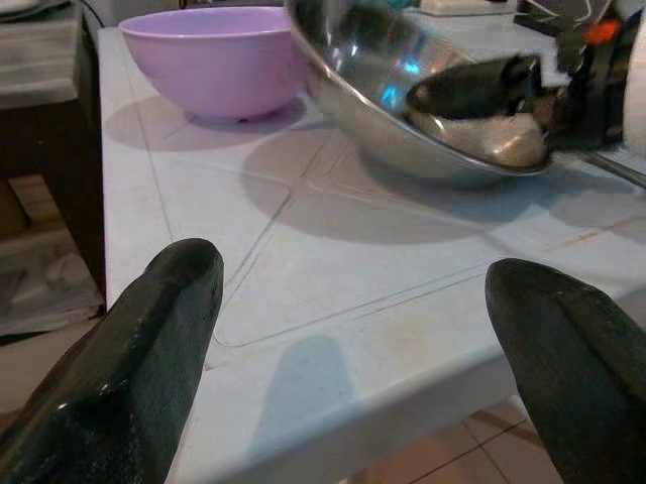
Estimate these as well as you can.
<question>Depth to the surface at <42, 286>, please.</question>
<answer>About 0.806 m.</answer>
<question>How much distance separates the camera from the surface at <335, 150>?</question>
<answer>About 0.251 m.</answer>
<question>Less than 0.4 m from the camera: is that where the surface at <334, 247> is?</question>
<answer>Yes.</answer>
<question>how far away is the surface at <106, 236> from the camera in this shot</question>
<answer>About 0.188 m.</answer>
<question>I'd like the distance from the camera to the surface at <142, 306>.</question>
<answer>About 0.067 m.</answer>
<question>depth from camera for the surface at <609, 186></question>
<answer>About 0.216 m.</answer>
